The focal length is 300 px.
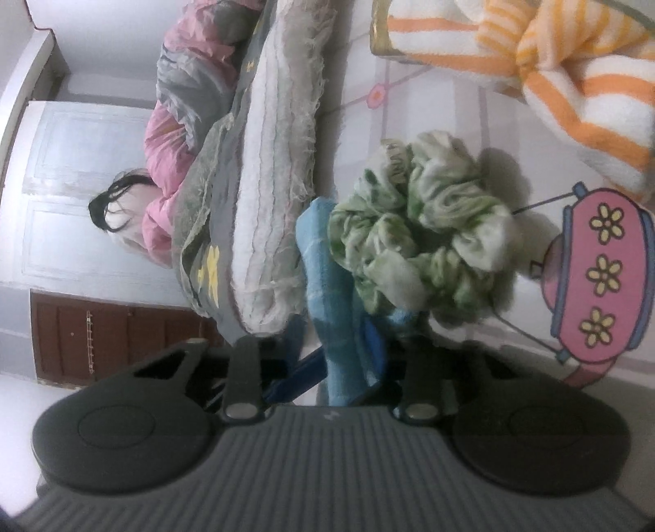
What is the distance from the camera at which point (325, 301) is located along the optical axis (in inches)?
5.05

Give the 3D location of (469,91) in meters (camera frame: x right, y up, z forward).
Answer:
(0.069, 0.081, 0.130)

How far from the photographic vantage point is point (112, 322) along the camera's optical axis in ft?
6.570

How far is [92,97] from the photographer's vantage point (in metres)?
2.299

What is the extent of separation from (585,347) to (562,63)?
9.8 centimetres

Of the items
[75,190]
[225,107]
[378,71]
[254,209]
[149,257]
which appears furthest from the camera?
[75,190]

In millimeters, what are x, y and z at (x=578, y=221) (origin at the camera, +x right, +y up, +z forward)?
(89, 10, 85)

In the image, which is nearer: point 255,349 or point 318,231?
point 255,349

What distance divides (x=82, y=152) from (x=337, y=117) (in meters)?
2.890

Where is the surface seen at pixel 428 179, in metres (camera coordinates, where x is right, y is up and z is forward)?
(0.031, 0.023, 0.095)

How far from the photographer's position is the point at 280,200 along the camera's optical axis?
0.224m

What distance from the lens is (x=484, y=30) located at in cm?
8.2

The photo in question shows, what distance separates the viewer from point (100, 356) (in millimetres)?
1894

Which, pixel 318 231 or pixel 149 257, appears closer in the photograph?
pixel 318 231

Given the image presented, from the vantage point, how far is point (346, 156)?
218 mm

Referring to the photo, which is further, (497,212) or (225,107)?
(225,107)

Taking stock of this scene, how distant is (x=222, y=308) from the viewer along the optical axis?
0.284 m

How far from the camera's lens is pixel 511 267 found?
108mm

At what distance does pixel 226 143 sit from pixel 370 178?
424 millimetres

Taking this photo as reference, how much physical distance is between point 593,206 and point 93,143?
10.080 ft

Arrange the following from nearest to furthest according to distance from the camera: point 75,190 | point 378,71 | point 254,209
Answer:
point 378,71 → point 254,209 → point 75,190

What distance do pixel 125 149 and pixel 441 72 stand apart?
2.878 m
